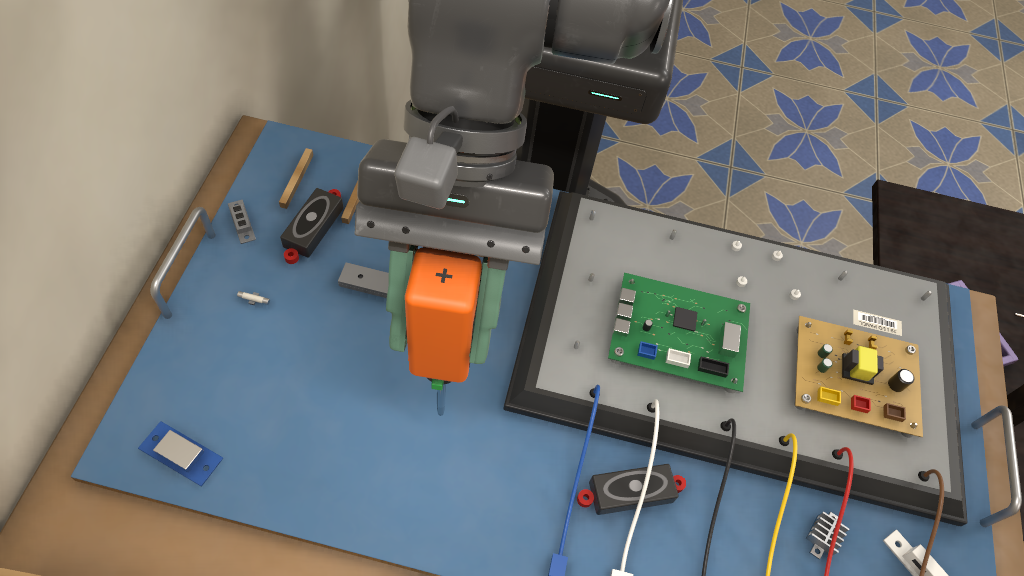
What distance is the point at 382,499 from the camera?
0.70 metres

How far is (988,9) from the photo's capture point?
8.433ft

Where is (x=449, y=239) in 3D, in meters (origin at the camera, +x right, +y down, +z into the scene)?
(-0.037, -0.028, 0.460)

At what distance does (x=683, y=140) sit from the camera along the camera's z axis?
2.15m

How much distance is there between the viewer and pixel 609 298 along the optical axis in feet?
2.60

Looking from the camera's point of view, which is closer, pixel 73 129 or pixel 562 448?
pixel 73 129

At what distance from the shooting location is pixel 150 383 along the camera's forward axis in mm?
734

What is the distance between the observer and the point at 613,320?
779mm

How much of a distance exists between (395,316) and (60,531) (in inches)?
15.80

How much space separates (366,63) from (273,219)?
62.0 centimetres

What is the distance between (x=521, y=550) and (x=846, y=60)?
217.1 centimetres

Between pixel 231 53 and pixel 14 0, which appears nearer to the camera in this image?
pixel 14 0

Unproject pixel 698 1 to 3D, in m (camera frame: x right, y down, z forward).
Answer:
(0.584, -0.898, 2.462)

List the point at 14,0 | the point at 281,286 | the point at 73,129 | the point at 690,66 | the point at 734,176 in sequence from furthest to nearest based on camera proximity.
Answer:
the point at 690,66, the point at 734,176, the point at 281,286, the point at 73,129, the point at 14,0

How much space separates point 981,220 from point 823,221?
0.68 metres

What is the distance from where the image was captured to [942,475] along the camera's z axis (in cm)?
72.4

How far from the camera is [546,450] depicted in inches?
28.91

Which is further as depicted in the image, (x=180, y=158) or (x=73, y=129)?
(x=180, y=158)

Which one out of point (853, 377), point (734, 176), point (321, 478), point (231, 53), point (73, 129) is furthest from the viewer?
point (734, 176)

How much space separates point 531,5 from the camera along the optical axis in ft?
1.25

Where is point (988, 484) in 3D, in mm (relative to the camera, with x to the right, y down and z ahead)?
(466, 192, 768)

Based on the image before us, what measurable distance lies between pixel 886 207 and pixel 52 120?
1.25 m

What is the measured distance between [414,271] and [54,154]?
352 mm
